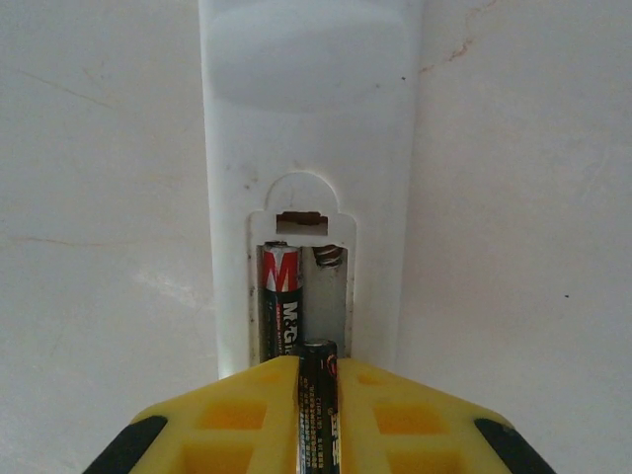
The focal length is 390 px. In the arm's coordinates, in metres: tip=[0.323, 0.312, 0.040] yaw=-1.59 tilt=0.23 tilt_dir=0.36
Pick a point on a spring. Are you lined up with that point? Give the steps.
Spring: at (328, 257)
Spot straight below the gripper: (319, 375)
Gap right in the picture ≈ 0.001 m
Gap up in the picture ≈ 0.028 m
Picture right, in the arm's axes = (cos(yaw), sin(yaw)) = (cos(-1.59), sin(-1.59)) = (-0.019, -1.000)
Picture up, in the arm's axes = (-sin(yaw), cos(yaw)) = (1.000, -0.019)
Move = gap right * picture right + gap up * picture up = 0.001 * (-0.019, -1.000) + 0.028 * (1.000, -0.019) = (0.028, -0.002) m
New position = tip + move = (0.323, 0.312) + (0.028, -0.002) = (0.351, 0.310) m
Length of the move = sqrt(0.028^2 + (-0.002)^2) = 0.028 m
Lined up (within 0.02 m)? 0.028 >= 0.02, so no
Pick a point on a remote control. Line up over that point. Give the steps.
Remote control: at (306, 118)
Spot straight below the gripper: (319, 375)
Gap right in the picture ≈ -0.003 m
Gap up in the picture ≈ 0.059 m
Picture right, in the arm's axes = (cos(yaw), sin(yaw)) = (cos(-1.59), sin(-1.59)) = (-0.019, -1.000)
Picture up, in the arm's axes = (-sin(yaw), cos(yaw)) = (1.000, -0.019)
Move = gap right * picture right + gap up * picture up = -0.003 * (-0.019, -1.000) + 0.059 * (1.000, -0.019) = (0.059, 0.002) m
New position = tip + move = (0.323, 0.312) + (0.059, 0.002) = (0.382, 0.314) m
Length of the move = sqrt(0.059^2 + 0.002^2) = 0.059 m
Lined up to begin with (within 0.02 m)? 0.059 >= 0.02, so no
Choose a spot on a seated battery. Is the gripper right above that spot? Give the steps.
Seated battery: at (280, 296)
Spot straight below the gripper: (319, 375)
Gap right in the picture ≈ -0.009 m
Gap up in the picture ≈ 0.019 m
Picture right, in the arm's axes = (cos(yaw), sin(yaw)) = (cos(-1.59), sin(-1.59)) = (-0.019, -1.000)
Picture up, in the arm's axes = (-sin(yaw), cos(yaw)) = (1.000, -0.019)
Move = gap right * picture right + gap up * picture up = -0.009 * (-0.019, -1.000) + 0.019 * (1.000, -0.019) = (0.019, 0.009) m
New position = tip + move = (0.323, 0.312) + (0.019, 0.009) = (0.342, 0.321) m
Length of the move = sqrt(0.019^2 + 0.009^2) = 0.021 m
Lined up (within 0.02 m)? 0.021 >= 0.02, so no
